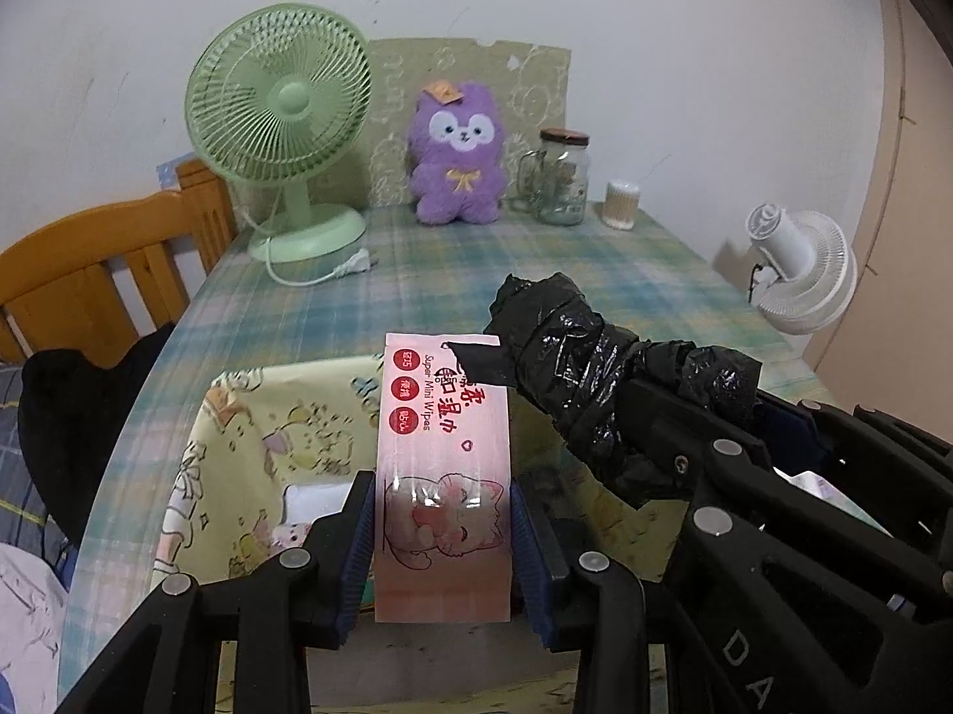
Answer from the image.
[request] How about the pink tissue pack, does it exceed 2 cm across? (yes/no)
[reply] Yes
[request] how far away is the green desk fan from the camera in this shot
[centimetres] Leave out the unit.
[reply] 30.2
